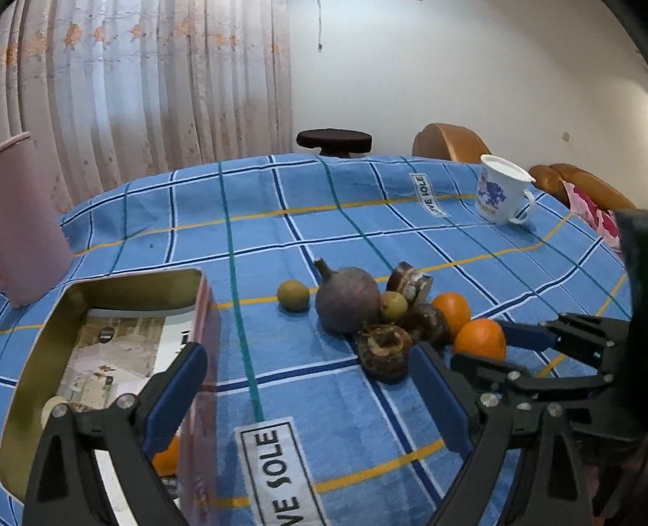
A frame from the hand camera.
(1) Measure the surface at [374, 393] to the surface at [457, 218], straight line.
Solution: approx 328 millimetres
(2) Tell me the distance from the viewpoint to the surface at [457, 218].
Solution: It's about 384 millimetres away.
(3) Would the surface at [360, 383] be farther from the viewpoint than the surface at [310, 317]? True or false?
Solution: false
(4) Compute the norm of the vector from the surface at [504, 372] to the surface at [203, 460].
Solution: Approximately 169 millimetres.
(5) How far away does the surface at [504, 372] sit from the point where this was shot?
Solution: Close to 116 millimetres.
